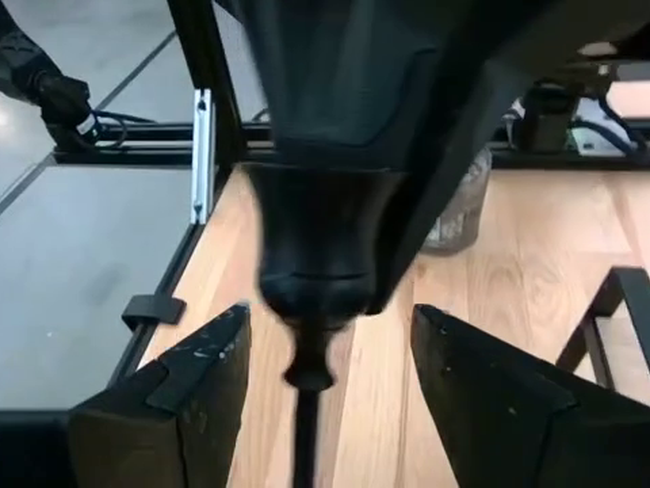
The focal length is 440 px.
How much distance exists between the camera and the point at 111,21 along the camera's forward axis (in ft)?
10.774

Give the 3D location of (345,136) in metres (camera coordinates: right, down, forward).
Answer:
(0.003, -0.018, 0.076)

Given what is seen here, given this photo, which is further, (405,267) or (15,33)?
(15,33)

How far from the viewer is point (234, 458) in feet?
1.037

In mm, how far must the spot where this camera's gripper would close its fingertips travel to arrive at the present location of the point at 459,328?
31

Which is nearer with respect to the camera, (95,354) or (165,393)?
(165,393)

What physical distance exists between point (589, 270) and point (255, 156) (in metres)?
0.377

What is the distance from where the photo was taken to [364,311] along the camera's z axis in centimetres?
9.1

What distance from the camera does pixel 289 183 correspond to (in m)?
0.078

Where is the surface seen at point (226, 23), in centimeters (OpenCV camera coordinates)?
(-10.8, -24.2, 47.7)

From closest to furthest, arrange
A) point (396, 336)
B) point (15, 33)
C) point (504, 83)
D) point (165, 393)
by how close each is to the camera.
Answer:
point (165, 393) < point (504, 83) < point (396, 336) < point (15, 33)

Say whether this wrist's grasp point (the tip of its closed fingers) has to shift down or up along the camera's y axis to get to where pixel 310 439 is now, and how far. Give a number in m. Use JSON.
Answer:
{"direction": "down", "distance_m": 0.024}

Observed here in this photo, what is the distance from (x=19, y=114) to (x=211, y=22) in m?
2.737

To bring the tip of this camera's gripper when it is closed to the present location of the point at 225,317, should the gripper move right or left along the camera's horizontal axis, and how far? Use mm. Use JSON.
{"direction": "left", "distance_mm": 23}

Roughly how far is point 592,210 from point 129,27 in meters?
3.551

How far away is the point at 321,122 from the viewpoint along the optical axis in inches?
3.05

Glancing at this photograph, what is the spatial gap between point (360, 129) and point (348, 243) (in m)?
0.020

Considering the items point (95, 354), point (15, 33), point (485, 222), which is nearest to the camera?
point (485, 222)

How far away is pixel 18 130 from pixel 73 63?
27.11 inches

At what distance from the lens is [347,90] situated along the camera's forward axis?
0.245 ft

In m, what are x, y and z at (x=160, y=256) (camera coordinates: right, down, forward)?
(-0.618, 0.048, 1.604)

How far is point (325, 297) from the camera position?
0.082 meters

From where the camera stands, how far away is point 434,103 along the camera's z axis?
8.1 cm

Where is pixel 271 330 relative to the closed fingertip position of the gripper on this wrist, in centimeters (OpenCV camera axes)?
(-4.9, 5.8, 28.2)

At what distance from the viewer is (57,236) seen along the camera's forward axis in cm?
174.3

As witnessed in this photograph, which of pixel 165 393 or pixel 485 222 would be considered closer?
pixel 165 393

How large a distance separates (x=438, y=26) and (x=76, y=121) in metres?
0.634
